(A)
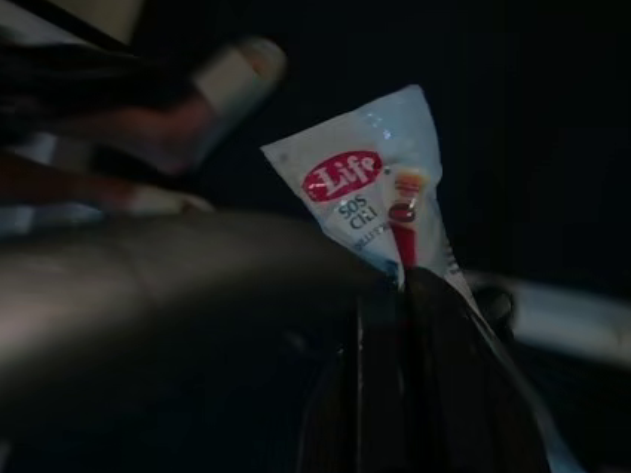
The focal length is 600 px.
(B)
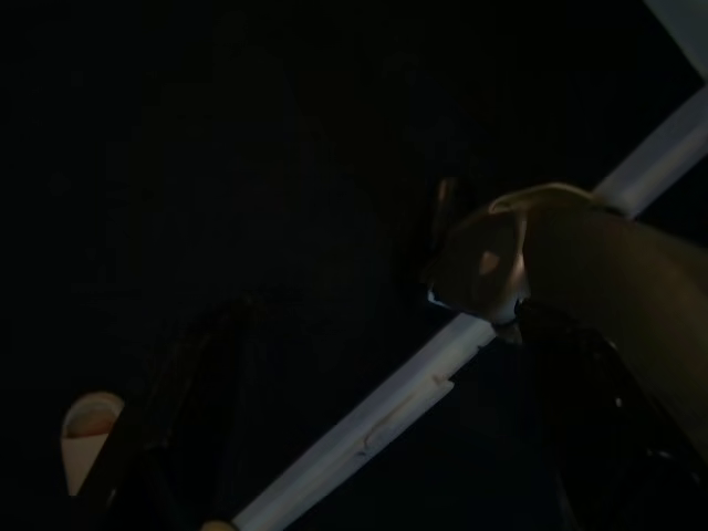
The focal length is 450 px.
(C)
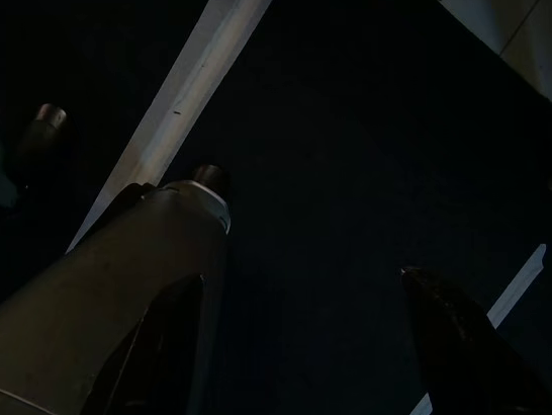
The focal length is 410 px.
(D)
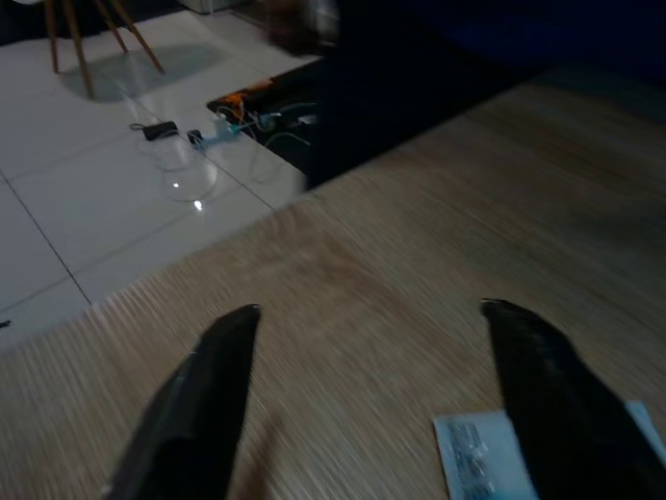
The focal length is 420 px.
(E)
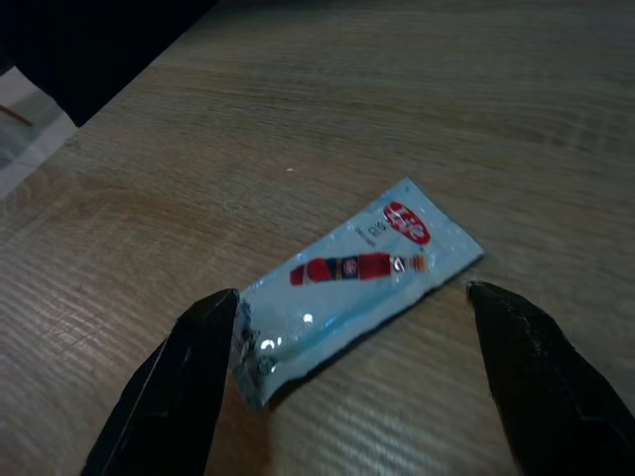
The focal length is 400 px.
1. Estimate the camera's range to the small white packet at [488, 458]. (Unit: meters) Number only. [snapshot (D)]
0.150
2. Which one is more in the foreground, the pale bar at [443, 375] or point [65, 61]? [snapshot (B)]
point [65, 61]
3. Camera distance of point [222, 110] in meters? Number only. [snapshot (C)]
0.612
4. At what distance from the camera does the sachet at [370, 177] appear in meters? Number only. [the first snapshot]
0.145
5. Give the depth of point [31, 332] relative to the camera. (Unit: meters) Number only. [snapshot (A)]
0.118
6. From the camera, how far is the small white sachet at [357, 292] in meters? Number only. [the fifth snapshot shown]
0.112
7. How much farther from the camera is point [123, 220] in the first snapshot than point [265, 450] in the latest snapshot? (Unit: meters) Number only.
0.067
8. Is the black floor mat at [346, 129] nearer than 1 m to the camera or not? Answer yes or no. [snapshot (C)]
yes
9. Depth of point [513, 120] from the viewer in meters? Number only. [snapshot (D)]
0.312
